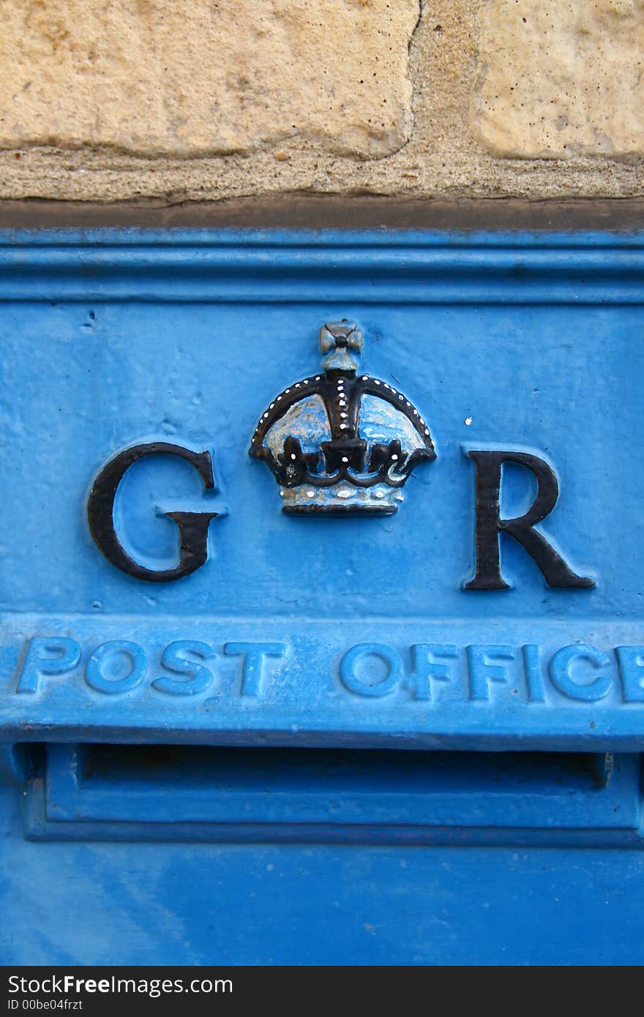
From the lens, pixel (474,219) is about 46 centimetres away.
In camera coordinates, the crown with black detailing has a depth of 45 centimetres.
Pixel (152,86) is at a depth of 46 centimetres.
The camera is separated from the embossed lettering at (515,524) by 46 centimetres.
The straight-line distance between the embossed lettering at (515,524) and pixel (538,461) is 3 centimetres.
